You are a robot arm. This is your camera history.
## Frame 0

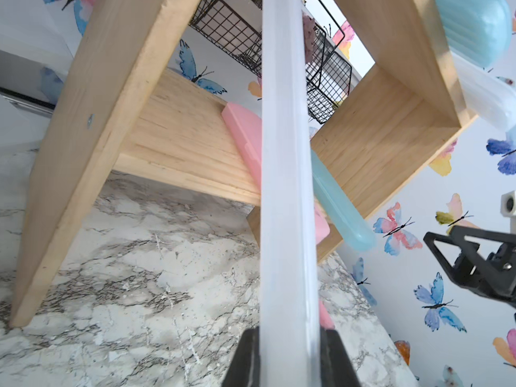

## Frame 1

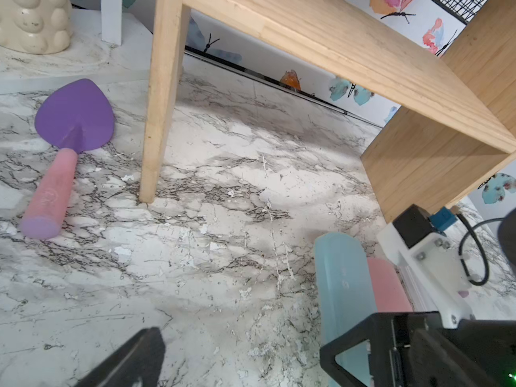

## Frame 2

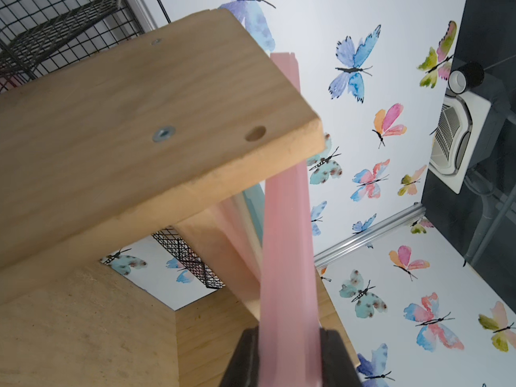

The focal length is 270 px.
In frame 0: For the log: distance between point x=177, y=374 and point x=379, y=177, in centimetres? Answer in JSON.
{"answer_cm": 38.7}
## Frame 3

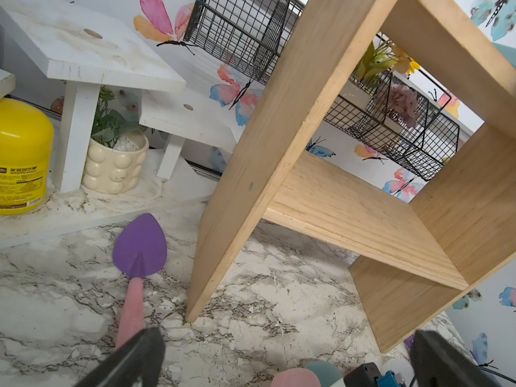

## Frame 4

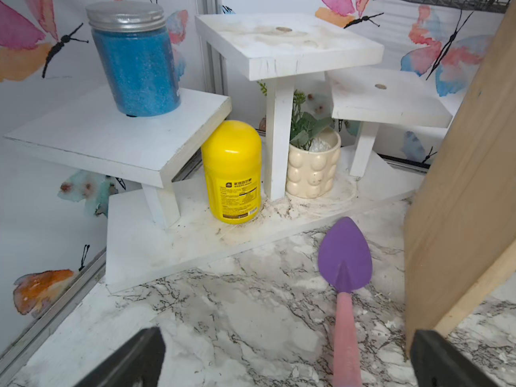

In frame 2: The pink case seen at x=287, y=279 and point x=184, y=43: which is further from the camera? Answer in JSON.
{"answer": "point x=184, y=43"}
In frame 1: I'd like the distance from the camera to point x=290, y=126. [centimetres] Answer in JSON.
{"answer_cm": 51.6}
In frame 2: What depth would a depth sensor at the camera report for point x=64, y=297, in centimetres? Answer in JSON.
{"answer_cm": 31.2}
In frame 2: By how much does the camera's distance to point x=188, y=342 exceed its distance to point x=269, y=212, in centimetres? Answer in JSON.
{"answer_cm": 36.7}
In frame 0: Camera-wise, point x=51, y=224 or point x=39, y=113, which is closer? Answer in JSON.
{"answer": "point x=51, y=224"}
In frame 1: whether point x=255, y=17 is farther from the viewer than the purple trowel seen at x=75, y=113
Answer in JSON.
{"answer": false}
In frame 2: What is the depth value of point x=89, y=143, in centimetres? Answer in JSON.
{"answer_cm": 13.5}
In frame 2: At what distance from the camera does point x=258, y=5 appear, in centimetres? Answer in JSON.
{"answer_cm": 40.2}
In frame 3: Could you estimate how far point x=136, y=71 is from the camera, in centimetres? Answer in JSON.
{"answer_cm": 31.0}
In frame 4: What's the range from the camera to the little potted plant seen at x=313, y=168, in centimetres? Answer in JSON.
{"answer_cm": 37.4}
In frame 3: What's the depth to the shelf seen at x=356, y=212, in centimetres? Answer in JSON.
{"answer_cm": 37.8}
